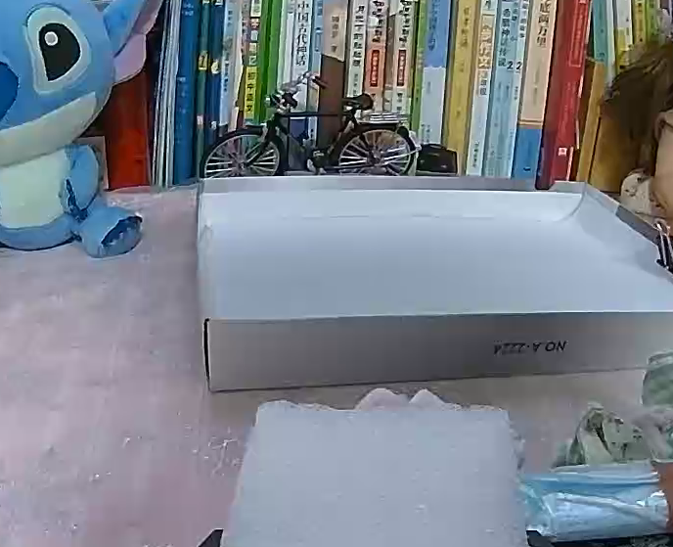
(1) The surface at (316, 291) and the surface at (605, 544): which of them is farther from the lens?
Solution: That's the surface at (316, 291).
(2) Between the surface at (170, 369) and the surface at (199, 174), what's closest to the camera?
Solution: The nearer one is the surface at (170, 369).
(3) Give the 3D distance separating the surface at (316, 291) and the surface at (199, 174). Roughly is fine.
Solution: Somewhere around 21 centimetres.
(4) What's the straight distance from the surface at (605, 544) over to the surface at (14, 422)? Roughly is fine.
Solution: Just about 24 centimetres.
